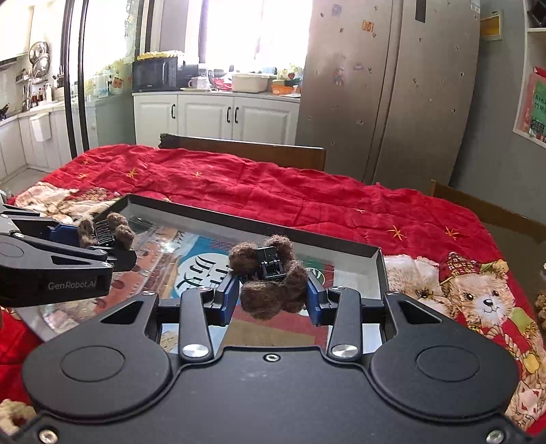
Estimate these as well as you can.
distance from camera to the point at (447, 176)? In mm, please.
Roughly 1155mm.
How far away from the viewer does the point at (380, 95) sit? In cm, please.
Roughly 105.9cm.
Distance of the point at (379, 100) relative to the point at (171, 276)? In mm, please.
Roughly 1215mm.
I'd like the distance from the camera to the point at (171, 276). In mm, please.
Roughly 235mm.
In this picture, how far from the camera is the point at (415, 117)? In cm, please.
Roughly 106.2cm.
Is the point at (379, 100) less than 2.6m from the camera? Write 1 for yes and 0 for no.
1
